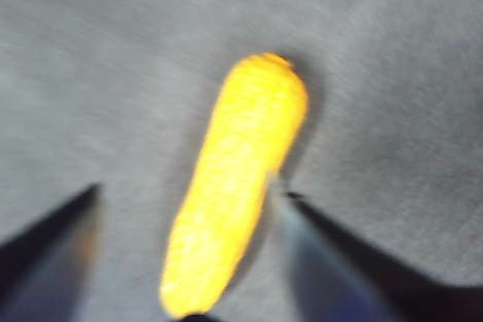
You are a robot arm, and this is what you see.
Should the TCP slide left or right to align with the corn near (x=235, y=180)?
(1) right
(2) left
(1)
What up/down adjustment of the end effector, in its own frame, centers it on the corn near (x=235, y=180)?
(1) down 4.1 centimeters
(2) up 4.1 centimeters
(1)
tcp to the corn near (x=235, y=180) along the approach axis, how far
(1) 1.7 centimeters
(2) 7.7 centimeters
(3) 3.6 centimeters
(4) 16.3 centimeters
(2)
